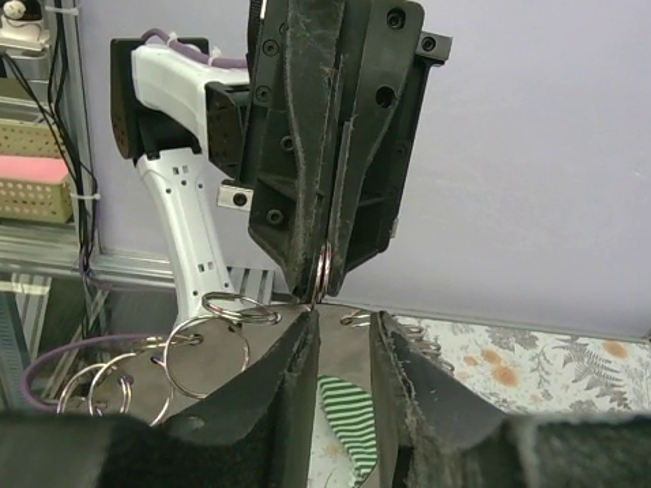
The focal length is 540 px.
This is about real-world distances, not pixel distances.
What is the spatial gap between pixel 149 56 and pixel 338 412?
0.452m

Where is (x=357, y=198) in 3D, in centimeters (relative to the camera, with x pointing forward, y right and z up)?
(17.1, 1.0, 1.5)

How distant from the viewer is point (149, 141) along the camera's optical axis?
54.1 centimetres

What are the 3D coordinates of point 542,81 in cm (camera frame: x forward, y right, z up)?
(72.4, 30.0, 22.5)

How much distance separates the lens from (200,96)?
1.330 feet

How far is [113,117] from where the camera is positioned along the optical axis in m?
0.559

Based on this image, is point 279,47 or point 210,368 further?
point 210,368

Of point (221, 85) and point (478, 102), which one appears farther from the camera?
point (478, 102)

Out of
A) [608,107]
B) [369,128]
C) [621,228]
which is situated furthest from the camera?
[621,228]

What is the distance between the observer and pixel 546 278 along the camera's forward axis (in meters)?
0.907

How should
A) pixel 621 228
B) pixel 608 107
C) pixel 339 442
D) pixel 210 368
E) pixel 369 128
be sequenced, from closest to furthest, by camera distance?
pixel 369 128
pixel 210 368
pixel 339 442
pixel 608 107
pixel 621 228

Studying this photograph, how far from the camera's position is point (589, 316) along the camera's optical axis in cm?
95.2

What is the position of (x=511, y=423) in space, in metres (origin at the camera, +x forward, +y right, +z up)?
(0.034, 0.012, -0.012)

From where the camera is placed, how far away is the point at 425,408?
8.0 centimetres

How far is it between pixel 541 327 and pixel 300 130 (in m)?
0.848

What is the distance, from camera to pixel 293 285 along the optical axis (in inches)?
6.21

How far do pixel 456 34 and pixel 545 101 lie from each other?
16.2cm

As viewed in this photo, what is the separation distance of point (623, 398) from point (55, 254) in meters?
0.910

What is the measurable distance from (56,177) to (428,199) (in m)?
0.621

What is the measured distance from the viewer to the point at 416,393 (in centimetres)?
8.7

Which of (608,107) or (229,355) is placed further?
(608,107)

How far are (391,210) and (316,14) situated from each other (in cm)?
8.3

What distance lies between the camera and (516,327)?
88.5 centimetres
